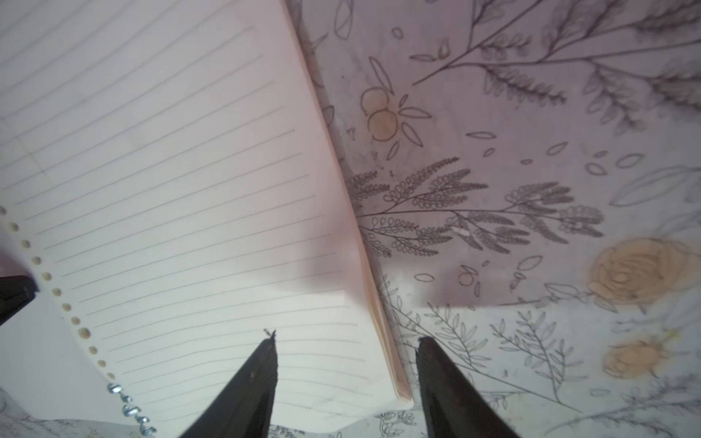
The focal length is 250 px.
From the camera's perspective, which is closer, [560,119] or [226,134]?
[560,119]

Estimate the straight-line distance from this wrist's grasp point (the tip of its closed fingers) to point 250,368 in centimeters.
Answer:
3.6

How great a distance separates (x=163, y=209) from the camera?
0.368 feet

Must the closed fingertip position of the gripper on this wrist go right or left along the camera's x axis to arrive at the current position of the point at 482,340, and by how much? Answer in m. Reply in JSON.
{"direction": "right", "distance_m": 0.061}

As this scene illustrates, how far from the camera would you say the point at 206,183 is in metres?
0.104

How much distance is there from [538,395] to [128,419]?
0.871 ft

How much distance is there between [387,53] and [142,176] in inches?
4.39

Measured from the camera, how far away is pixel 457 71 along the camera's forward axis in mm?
74

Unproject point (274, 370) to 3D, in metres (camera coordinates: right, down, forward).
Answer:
(-0.027, 0.054, 0.093)

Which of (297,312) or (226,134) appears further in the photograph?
(297,312)

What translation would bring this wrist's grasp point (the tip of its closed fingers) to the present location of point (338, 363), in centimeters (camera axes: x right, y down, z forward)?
(-0.5, 2.2, 3.6)

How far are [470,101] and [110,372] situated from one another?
248 mm

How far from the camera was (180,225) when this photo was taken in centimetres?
11.4

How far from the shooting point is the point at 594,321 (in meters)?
0.099

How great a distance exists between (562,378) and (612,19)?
0.129 meters

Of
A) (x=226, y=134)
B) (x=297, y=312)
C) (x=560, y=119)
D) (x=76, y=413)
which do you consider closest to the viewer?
(x=560, y=119)

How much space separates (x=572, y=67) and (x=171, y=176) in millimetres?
146

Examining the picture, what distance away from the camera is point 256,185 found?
0.333 ft

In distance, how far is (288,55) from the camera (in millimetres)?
83

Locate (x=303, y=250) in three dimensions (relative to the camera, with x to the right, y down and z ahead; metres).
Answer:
(-0.019, 0.014, 0.110)

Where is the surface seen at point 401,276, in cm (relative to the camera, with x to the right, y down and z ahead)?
(2.4, 2.3, 10.5)

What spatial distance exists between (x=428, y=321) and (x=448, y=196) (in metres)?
0.056

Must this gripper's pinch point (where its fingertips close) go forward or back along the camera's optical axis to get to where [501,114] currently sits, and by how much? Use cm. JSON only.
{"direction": "back", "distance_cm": 1.8}

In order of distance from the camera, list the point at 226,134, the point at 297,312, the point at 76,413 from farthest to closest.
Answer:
1. the point at 76,413
2. the point at 297,312
3. the point at 226,134

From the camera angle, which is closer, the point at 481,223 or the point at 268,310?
the point at 481,223

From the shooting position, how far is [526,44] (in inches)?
2.74

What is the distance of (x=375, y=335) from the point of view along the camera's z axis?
0.120m
